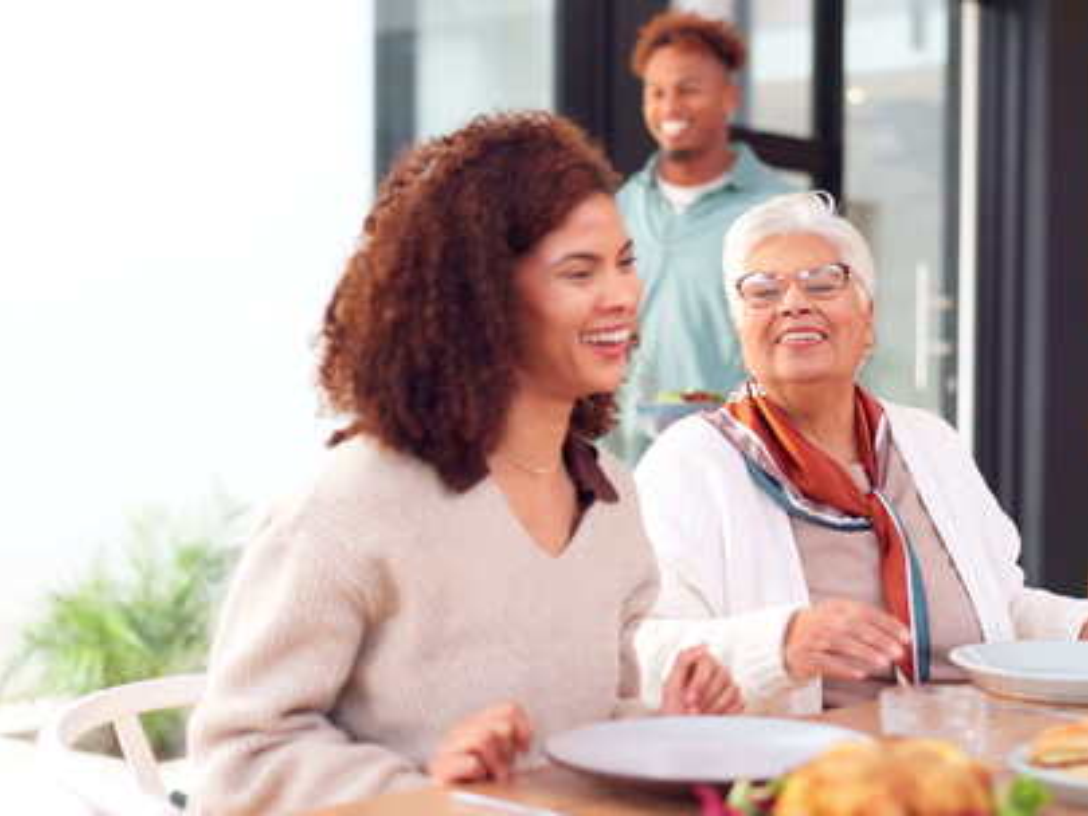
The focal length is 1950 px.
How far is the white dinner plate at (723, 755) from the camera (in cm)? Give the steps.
Edge pixels: (544, 741), (851, 741)
True size ~ 22.3 cm
Apparent size = 851 - 544 = 307 px
Depth = focal length * true size / apparent size = 1950 * 22.3 / 307 = 141.6 cm
